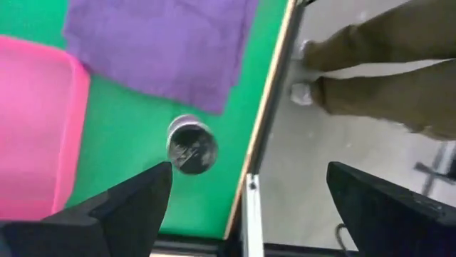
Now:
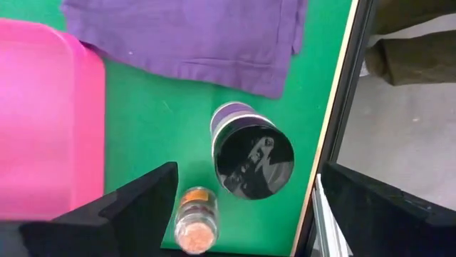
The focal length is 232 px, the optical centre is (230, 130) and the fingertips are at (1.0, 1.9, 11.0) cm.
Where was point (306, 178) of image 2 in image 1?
[236, 177]
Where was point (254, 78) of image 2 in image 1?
[203, 99]
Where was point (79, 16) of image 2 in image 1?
[77, 42]
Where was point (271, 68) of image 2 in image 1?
[216, 93]
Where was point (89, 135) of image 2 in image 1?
[73, 132]
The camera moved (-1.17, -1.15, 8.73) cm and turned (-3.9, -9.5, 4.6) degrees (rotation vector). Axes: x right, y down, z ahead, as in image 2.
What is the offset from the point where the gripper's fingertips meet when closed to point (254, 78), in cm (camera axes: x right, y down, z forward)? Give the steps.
Match in image 1: (203, 99)
Lens distortion: small
With the camera's turn undone = (203, 99) rotated by (3.9, 9.5, -4.6) degrees = (238, 84)
Disparity in x = 238 − 254 = -16 px
Pixels from centre = 238 − 230 = 8 px
Depth = (focal length × move right − pixels from centre × move ahead) / disparity = (232 × (-1.17) − 8 × 8.73) / (-16) = (-271.44 − 69.84) / (-16) = -341.28 / (-16) = 21.3 cm
Right of the camera = (x − centre x) × depth / focal length = (254 − 230) × 21.3 / 232 = 2.2 cm
Down from the camera = (y − centre y) × depth / focal length = (78 − 130) × 21.3 / 232 = -4.8 cm
Offset = (right, down, depth) − fingertips = (2.2, -4.8, 21.3) − (1.0, 1.9, 11.0) = (1.2, -6.7, 10.3) cm
Between the fingers? no
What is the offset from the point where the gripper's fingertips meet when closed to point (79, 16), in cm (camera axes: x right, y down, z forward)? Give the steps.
Match in image 1: (77, 42)
Lens distortion: small
With the camera's turn undone = (77, 42) rotated by (3.9, 9.5, -4.6) degrees = (118, 43)
Disparity in x = 118 − 79 = 39 px
Pixels from centre = 118 − 230 = -112 px
Depth = (focal length × move right − pixels from centre × move ahead) / disparity = (232 × (-1.17) − (-112) × 8.73) / 39 = (-271.44 − (-977.76)) / 39 = 706.32 / 39 = 18.1 cm
Right of the camera ≈ -11.9 cm
Down from the camera ≈ -9.0 cm
Offset = (right, down, depth) − fingertips = (-11.9, -9.0, 18.1) − (1.0, 1.9, 11.0) = (-12.9, -10.9, 7.1) cm
Between the fingers? no
